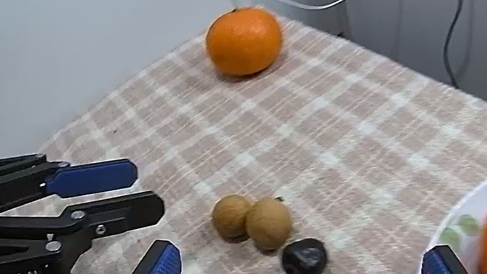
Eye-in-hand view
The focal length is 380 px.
How far off is the brown fruit at [270, 222] from whoever took this picture? (in meters) Just the number.
Answer: 0.208
I'm trying to tell which is farther from the camera, the orange at [242, 39] or the dark fruit at [304, 258].
Answer: orange
Determine the physical width of the orange at [242, 39]. (in meters) Just the number.
Answer: 0.069
